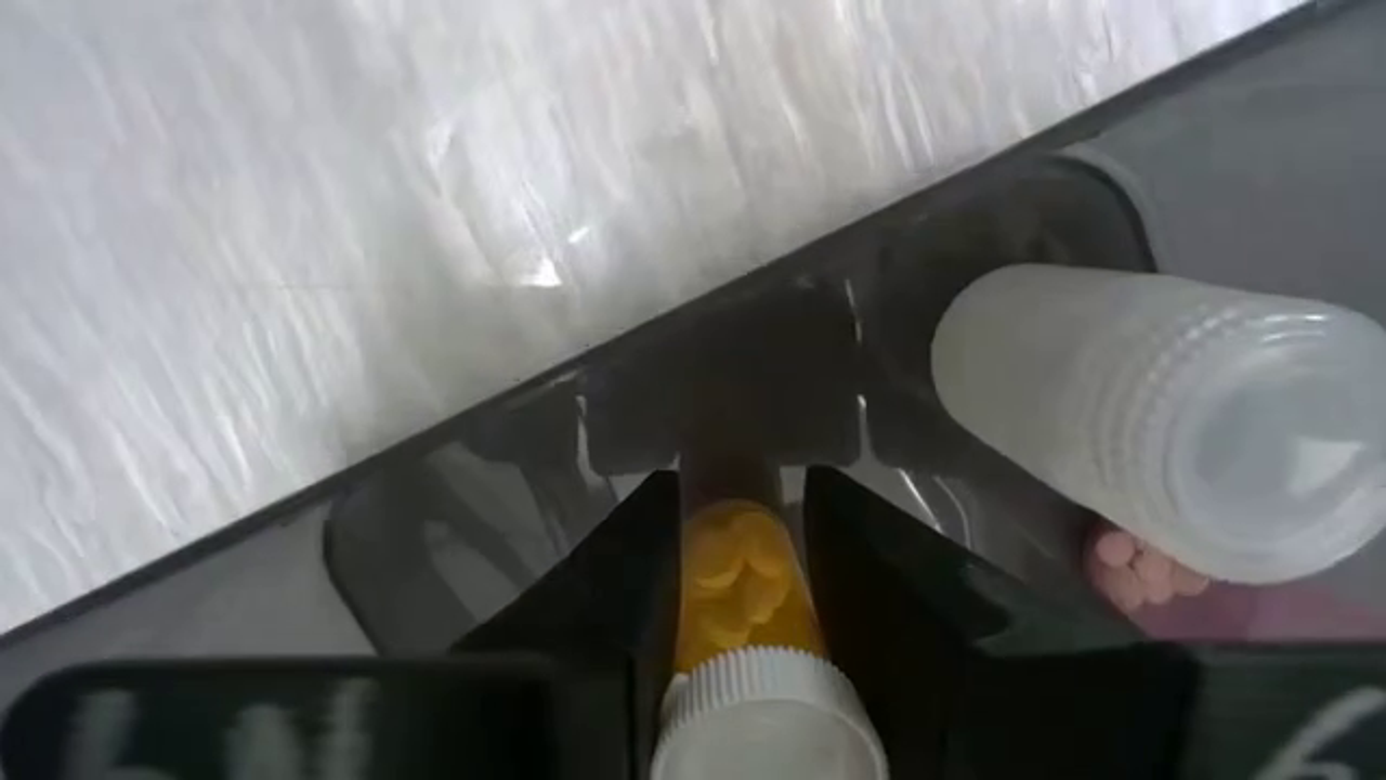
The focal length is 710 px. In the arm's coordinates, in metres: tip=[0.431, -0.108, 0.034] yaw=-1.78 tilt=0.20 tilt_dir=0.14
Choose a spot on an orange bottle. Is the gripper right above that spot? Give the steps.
Orange bottle: pixel (739, 583)
Where the gripper would land: (755, 509)
Gap right in the picture ≈ -0.003 m
Gap up in the picture ≈ -0.002 m
Picture right, in the arm's axes = (cos(yaw), sin(yaw)) = (cos(-1.78), sin(-1.78)) = (-0.208, -0.978)
Picture up, in the arm's axes = (-sin(yaw), cos(yaw)) = (0.978, -0.208)
Move = gap right · picture right + gap up · picture up = -0.003 · (-0.208, -0.978) + (-0.002) · (0.978, -0.208) = (-0.001, 0.003) m
New position = tip + move = (0.431, -0.108) + (-0.001, 0.003) = (0.430, -0.105) m
Distance to move = √((-0.001)² + 0.003²) = 0.003 m
Lined up (within 0.02 m)? 0.003 < 0.02, so yes
